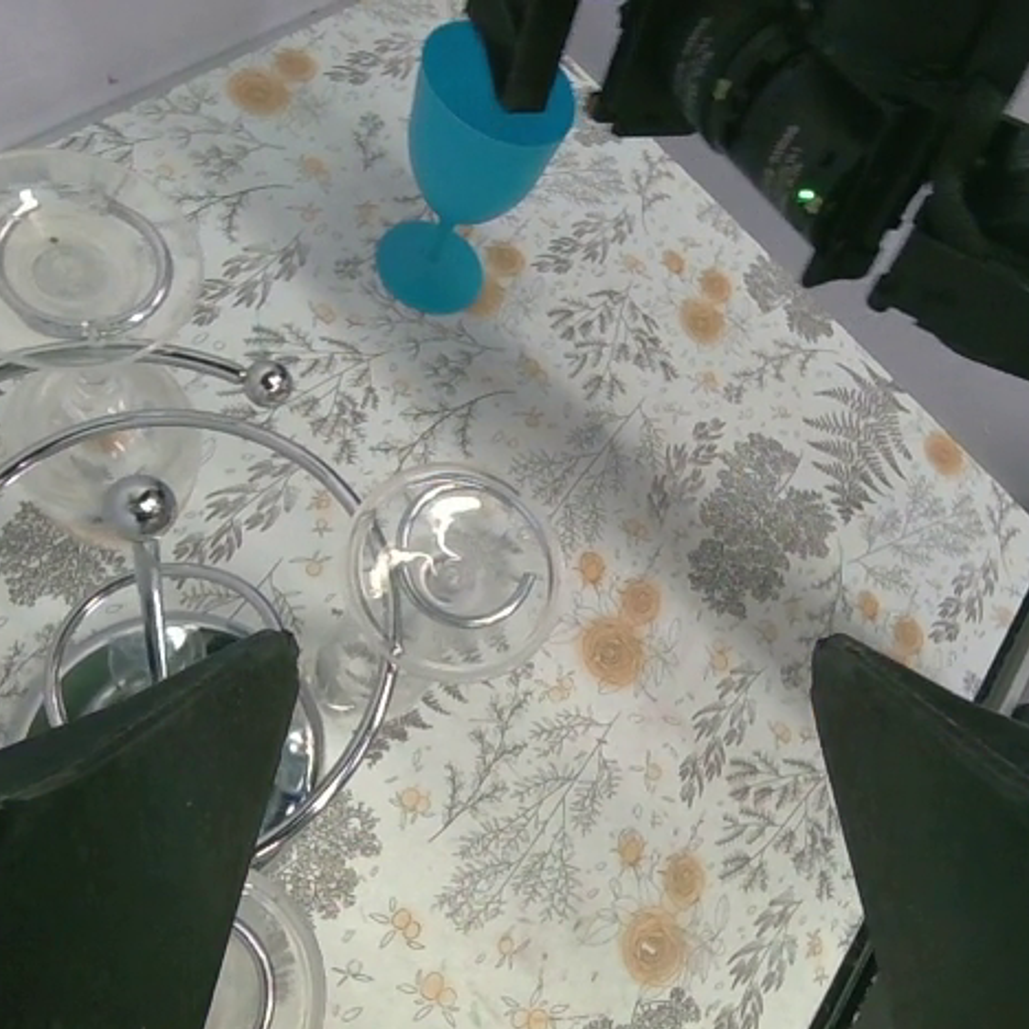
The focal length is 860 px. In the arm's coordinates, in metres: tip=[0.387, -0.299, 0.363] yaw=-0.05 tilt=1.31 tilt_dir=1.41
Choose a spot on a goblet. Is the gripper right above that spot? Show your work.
Goblet: pixel (480, 155)
Where the gripper would land: (301, 821)
Error right in the picture ≈ 0.032 m
Error up in the picture ≈ 0.316 m
Picture right, in the arm's axes = (cos(yaw), sin(yaw)) = (cos(-0.05), sin(-0.05)) = (0.999, -0.050)
Picture up, in the arm's axes = (-sin(yaw), cos(yaw)) = (0.050, 0.999)
Move = error right · picture right + error up · picture up = 0.032 · (0.999, -0.050) + 0.316 · (0.050, 0.999) = (0.048, 0.314) m
Goal = tip + move = (0.387, -0.299) + (0.048, 0.314) = (0.435, 0.015) m
Distance to move = √(0.048² + 0.314²) = 0.318 m
Lined up (within 0.02 m)? 0.318 ≥ 0.02, so no
